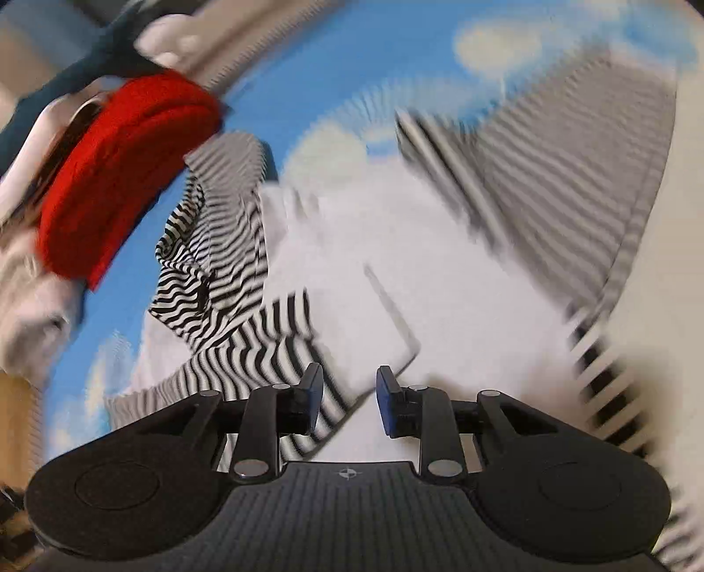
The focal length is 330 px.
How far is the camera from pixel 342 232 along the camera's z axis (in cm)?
30.0

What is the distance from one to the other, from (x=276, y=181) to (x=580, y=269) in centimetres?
36.4

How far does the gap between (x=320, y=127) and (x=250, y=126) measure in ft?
0.730

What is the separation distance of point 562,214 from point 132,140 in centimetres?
72.2

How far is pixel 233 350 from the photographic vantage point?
297 millimetres

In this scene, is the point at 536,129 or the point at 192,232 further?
the point at 192,232

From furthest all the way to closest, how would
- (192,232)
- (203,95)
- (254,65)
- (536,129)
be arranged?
(254,65) > (203,95) > (192,232) > (536,129)

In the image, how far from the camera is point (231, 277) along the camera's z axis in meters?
0.363

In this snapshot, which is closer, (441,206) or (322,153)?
(441,206)

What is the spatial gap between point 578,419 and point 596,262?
0.348ft

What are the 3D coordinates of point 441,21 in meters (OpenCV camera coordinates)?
(0.159, -0.481, 0.407)

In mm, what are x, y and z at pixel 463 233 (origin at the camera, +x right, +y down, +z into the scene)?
(88, -49, 243)

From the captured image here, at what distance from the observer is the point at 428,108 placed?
323mm

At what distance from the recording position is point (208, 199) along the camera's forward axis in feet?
1.454

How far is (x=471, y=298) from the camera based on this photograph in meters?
0.220

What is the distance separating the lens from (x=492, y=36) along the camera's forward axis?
329 mm

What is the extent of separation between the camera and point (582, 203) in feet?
0.649

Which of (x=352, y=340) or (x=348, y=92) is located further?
(x=348, y=92)

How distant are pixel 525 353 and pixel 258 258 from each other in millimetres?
272

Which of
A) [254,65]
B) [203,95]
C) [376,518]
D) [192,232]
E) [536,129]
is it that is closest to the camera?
[376,518]

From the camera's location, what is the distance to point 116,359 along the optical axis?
46.6cm

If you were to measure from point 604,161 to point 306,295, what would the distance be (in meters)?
0.288

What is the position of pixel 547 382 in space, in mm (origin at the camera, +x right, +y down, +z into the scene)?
(120, 52, 171)
